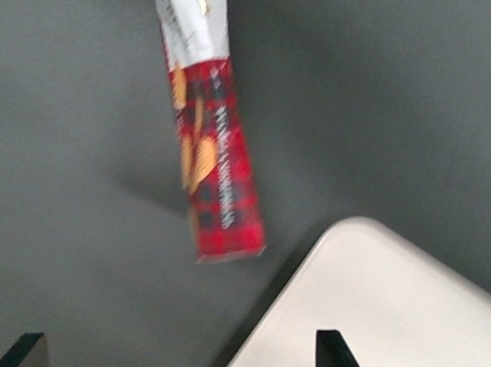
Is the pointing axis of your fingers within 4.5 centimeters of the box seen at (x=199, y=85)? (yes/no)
No
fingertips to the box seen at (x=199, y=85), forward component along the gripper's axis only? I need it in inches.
About 5.3 inches
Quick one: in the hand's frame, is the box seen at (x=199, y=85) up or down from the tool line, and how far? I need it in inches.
Up: 3.6 inches
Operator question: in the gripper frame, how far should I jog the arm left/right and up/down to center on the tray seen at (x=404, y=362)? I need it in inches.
Right: 7.4 inches, down: 5.9 inches
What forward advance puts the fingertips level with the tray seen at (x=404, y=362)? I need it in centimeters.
About 24.1 centimeters
